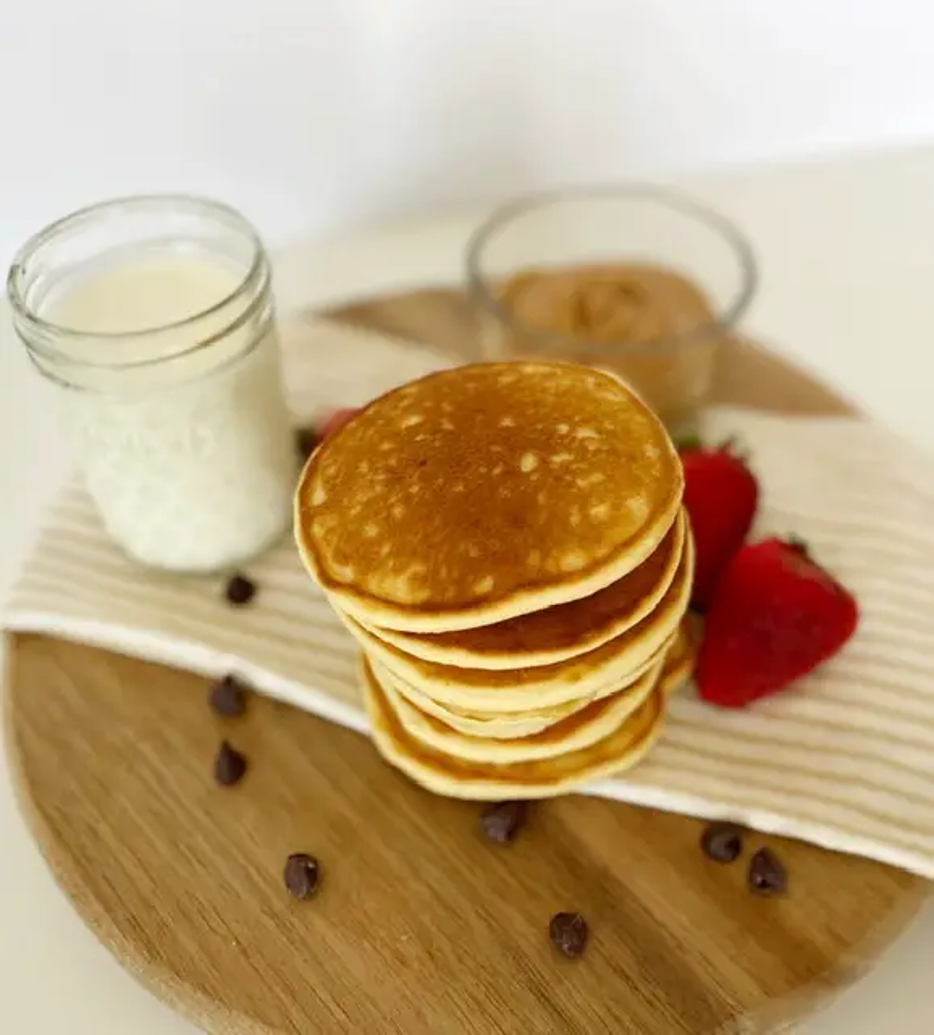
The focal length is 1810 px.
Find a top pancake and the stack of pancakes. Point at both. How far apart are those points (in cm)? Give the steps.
Top pancake: at (487, 495), depth ≈ 41.4 cm
Stack of pancakes: at (506, 573), depth ≈ 40.0 cm
Gap across the image ≈ 1.8 cm
Depth gap = 41.4 − 40.0 = 1.4 cm
Straight-line distance = √(gap across the image² + depth gap²) = √(1.8² + 1.4²) = 2.3 cm
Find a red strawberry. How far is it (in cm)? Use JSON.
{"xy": [769, 623], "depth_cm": 45.5}
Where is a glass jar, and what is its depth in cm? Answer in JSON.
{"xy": [165, 374], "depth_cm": 45.4}
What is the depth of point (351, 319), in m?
0.584
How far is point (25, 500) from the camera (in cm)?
57.2
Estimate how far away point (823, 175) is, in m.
0.700
